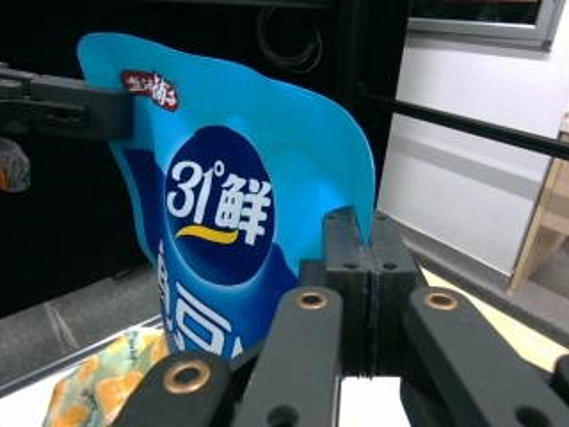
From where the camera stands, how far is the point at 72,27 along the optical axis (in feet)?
3.508

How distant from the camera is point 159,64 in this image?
17.6 centimetres

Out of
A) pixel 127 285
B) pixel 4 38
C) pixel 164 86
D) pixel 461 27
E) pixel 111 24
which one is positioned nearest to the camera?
pixel 164 86

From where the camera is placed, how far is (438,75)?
1.455 meters

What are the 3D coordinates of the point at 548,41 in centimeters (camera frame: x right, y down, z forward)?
(82.9, -54.0, 113.1)

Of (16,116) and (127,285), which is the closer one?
(16,116)

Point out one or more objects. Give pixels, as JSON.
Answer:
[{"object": "bag", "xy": [232, 178]}]

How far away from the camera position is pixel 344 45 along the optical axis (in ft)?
4.579

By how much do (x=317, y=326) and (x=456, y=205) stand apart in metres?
1.668

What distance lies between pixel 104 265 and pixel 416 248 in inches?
51.37

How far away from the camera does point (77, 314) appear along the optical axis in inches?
54.93

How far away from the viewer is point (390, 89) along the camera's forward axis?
4.598 ft

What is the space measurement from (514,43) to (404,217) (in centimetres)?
85.9

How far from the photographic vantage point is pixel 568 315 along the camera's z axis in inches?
53.74

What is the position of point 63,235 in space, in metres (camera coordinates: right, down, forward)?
(-0.703, 0.071, 1.302)

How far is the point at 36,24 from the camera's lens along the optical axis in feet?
3.356

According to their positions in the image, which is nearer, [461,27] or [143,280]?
[461,27]

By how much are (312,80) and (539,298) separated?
125.1 centimetres
